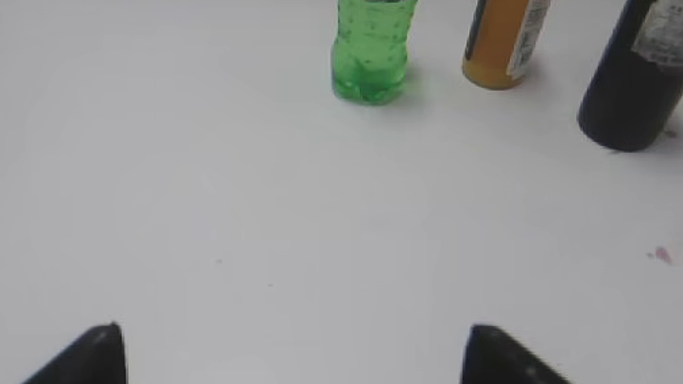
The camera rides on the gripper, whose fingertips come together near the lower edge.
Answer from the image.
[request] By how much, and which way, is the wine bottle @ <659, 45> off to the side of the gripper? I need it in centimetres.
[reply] 23.7 cm to the right
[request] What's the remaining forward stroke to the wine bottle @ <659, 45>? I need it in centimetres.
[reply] about 33.3 cm
